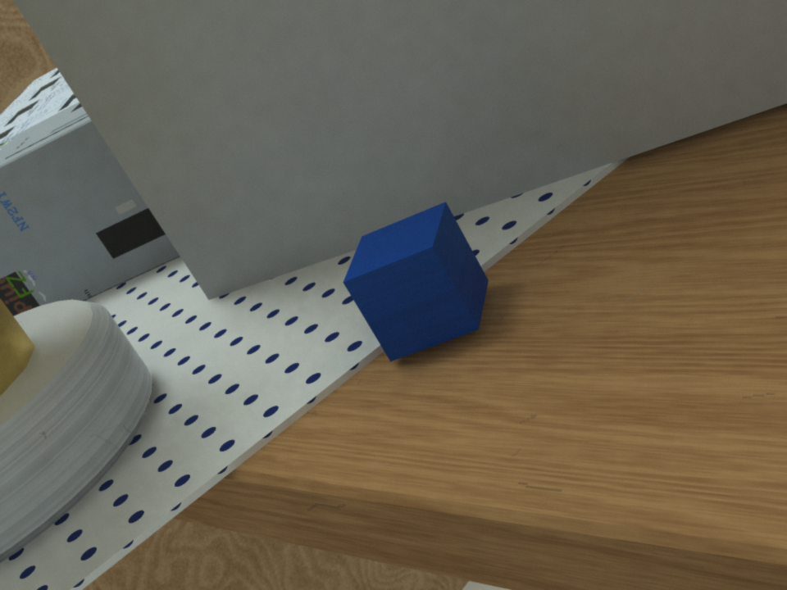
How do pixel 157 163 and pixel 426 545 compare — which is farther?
pixel 157 163

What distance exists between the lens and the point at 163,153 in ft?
1.477

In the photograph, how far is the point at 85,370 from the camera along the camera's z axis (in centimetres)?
38.6

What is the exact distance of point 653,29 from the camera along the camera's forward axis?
37.2cm

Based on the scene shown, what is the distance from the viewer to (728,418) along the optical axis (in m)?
0.259

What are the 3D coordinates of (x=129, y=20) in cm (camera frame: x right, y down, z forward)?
(-9.1, -9.5, 42.4)

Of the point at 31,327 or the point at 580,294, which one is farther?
the point at 31,327

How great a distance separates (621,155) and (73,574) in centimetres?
21.2

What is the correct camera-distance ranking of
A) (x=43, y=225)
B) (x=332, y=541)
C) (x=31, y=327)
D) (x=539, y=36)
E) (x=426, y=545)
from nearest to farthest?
(x=426, y=545)
(x=332, y=541)
(x=539, y=36)
(x=31, y=327)
(x=43, y=225)

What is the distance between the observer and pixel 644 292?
0.322 m

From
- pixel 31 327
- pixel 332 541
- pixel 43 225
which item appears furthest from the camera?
pixel 43 225

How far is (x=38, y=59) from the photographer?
108.2cm

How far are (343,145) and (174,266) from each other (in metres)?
0.148

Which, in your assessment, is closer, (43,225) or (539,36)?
(539,36)

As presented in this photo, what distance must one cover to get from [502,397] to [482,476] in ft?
0.103

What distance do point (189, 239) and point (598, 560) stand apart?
256 mm

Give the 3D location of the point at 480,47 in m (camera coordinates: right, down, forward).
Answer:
(0.028, -0.079, 0.391)

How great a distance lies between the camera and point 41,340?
42.0 cm

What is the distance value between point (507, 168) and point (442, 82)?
0.120 ft

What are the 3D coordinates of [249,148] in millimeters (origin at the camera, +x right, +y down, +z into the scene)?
(-51, -52, 438)

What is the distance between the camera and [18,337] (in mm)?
408

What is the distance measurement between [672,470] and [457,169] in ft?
0.610

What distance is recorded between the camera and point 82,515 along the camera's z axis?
0.371m
